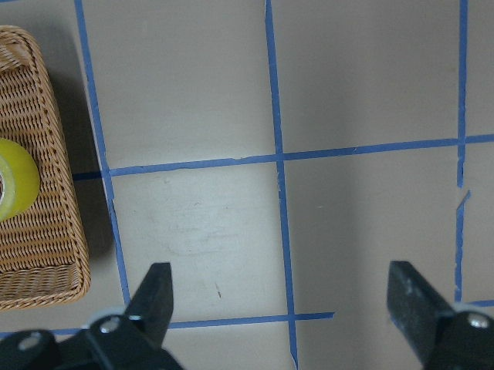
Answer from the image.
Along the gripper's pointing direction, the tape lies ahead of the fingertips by 28.8 centimeters.
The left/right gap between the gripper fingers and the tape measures 31.0 centimeters left.
